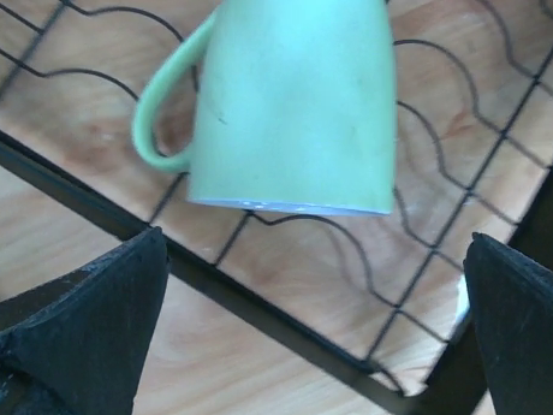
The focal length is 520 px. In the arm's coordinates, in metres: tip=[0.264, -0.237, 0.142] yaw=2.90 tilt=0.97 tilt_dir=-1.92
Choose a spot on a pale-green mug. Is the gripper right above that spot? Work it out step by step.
Pale-green mug: at (291, 148)
Where the gripper would land: (276, 233)
Gap right in the picture ≈ -0.003 m
Gap up in the picture ≈ 0.033 m
Picture right, in the arm's axes = (cos(yaw), sin(yaw)) = (cos(2.90), sin(2.90)) = (-0.971, 0.239)
Picture up, in the arm's axes = (-sin(yaw), cos(yaw)) = (-0.239, -0.971)
Move = gap right × picture right + gap up × picture up = -0.003 × (-0.971, 0.239) + 0.033 × (-0.239, -0.971) = (-0.005, -0.033) m
Goal = tip + move = (0.264, -0.237) + (-0.005, -0.033) = (0.259, -0.270) m
Length of the move = √((-0.005)² + (-0.033)²) = 0.033 m
Lined up (within 0.02 m)? 0.033 ≥ 0.02, so no
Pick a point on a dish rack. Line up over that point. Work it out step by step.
Dish rack: at (433, 399)
Where the gripper would land: (276, 233)
Gap right in the picture ≈ 0.074 m
Gap up in the picture ≈ -0.078 m
Picture right, in the arm's axes = (cos(yaw), sin(yaw)) = (cos(2.90), sin(2.90)) = (-0.971, 0.239)
Picture up, in the arm's axes = (-sin(yaw), cos(yaw)) = (-0.239, -0.971)
Move = gap right × picture right + gap up × picture up = 0.074 × (-0.971, 0.239) + (-0.078) × (-0.239, -0.971) = (-0.053, 0.093) m
Goal = tip + move = (0.264, -0.237) + (-0.053, 0.093) = (0.211, -0.144) m
Length of the move = √((-0.053)² + 0.093²) = 0.107 m
Lined up to begin with (within 0.02 m)? 0.107 ≥ 0.02, so no
